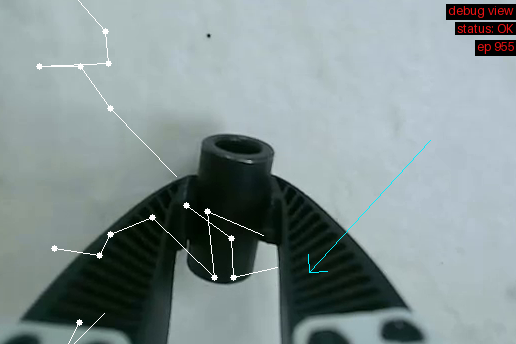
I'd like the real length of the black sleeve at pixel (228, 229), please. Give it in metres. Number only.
0.044
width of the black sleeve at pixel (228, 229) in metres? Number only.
0.021
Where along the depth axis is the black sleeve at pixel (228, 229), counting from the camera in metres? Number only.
0.126
